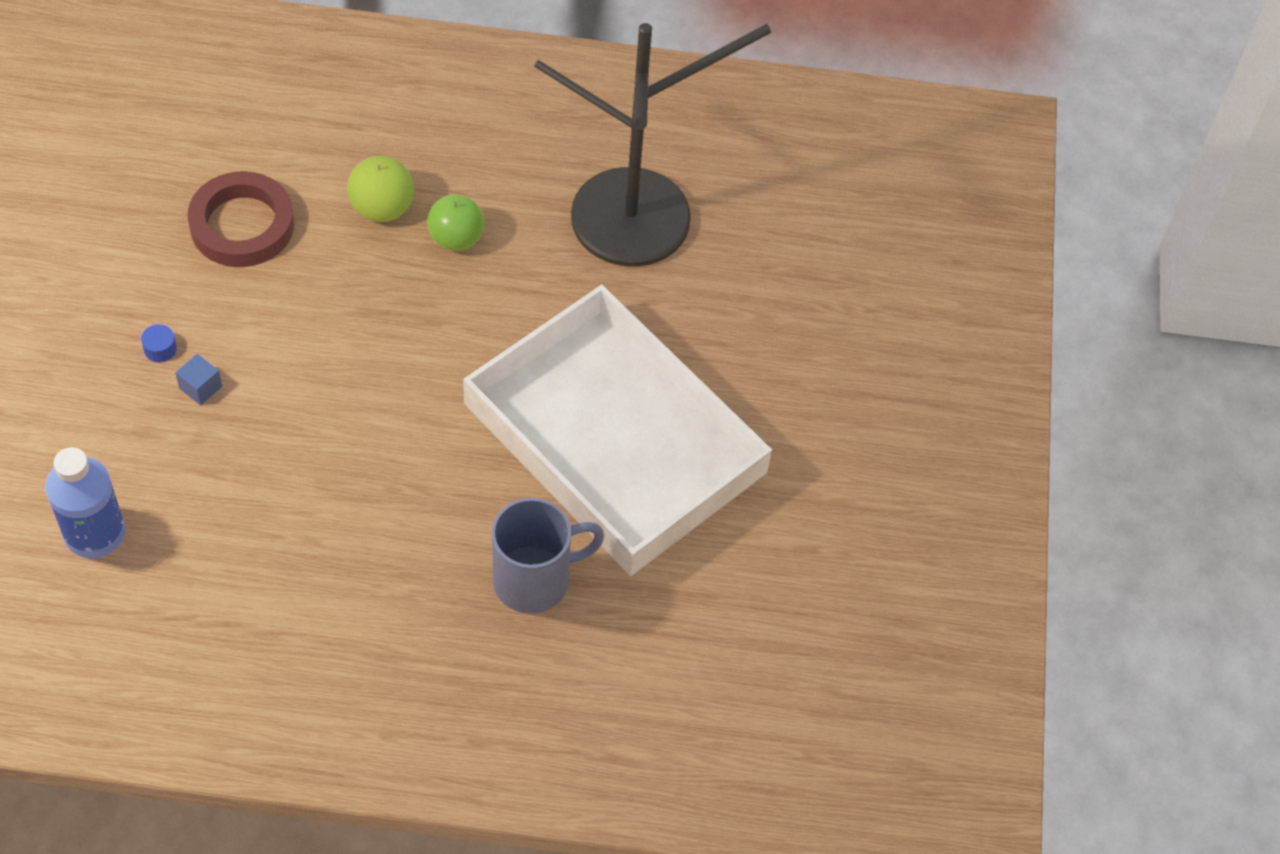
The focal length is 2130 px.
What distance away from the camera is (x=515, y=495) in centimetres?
217.3

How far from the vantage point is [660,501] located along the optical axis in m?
2.17

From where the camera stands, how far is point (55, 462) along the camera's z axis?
2.01 m

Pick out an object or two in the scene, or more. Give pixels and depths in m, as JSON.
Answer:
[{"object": "tray", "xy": [616, 428], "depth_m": 2.217}, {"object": "cap", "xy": [159, 343], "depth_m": 2.221}]

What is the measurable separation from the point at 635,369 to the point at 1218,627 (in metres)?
1.24

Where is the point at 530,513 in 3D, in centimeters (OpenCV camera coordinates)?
(-10.7, 8.4, 208.0)

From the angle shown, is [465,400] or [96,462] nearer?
[96,462]

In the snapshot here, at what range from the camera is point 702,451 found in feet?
7.25

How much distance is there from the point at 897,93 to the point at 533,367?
1.877 feet

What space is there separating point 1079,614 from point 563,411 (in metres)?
1.16

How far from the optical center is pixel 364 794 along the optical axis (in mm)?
1997

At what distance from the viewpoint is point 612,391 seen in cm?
224.1

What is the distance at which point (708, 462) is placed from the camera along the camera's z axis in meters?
2.20

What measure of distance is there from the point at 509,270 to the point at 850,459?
1.401 feet

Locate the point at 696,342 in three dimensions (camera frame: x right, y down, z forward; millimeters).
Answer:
(60, -90, 2283)

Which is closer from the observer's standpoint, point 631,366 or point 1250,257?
point 631,366

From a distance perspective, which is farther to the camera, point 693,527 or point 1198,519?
point 1198,519

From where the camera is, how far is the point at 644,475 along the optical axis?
219.0 cm
